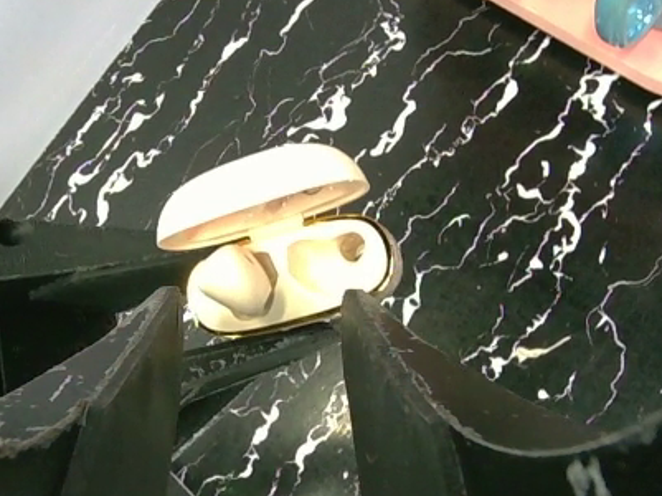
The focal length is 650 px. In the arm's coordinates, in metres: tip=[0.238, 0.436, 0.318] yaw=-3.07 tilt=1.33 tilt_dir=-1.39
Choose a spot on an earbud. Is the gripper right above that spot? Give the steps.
Earbud: at (233, 275)
Spot straight below the gripper: (268, 312)
Error right in the picture ≈ -0.006 m
Error up in the picture ≈ 0.008 m
Picture right, in the arm's axes = (cos(yaw), sin(yaw)) = (cos(-3.07), sin(-3.07)) = (-0.997, -0.072)
Picture up, in the arm's axes = (-sin(yaw), cos(yaw)) = (0.072, -0.997)
Move = error right * picture right + error up * picture up = -0.006 * (-0.997, -0.072) + 0.008 * (0.072, -0.997) = (0.007, -0.008) m
Goal = tip + move = (0.238, 0.436) + (0.007, -0.008) = (0.245, 0.428) m
Length of the move = sqrt(0.007^2 + (-0.008)^2) = 0.011 m
Lined up (within 0.02 m)? 0.011 < 0.02, so yes
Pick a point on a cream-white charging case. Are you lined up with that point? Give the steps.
Cream-white charging case: at (255, 205)
Spot straight below the gripper: (268, 312)
Error right in the picture ≈ 0.003 m
Error up in the picture ≈ 0.021 m
Picture right, in the arm's axes = (cos(yaw), sin(yaw)) = (cos(-3.07), sin(-3.07)) = (-0.997, -0.072)
Picture up, in the arm's axes = (-sin(yaw), cos(yaw)) = (0.072, -0.997)
Move = error right * picture right + error up * picture up = 0.003 * (-0.997, -0.072) + 0.021 * (0.072, -0.997) = (-0.001, -0.021) m
Goal = tip + move = (0.238, 0.436) + (-0.001, -0.021) = (0.237, 0.415) m
Length of the move = sqrt((-0.001)^2 + (-0.021)^2) = 0.021 m
Lined up (within 0.02 m)? 0.021 >= 0.02, so no
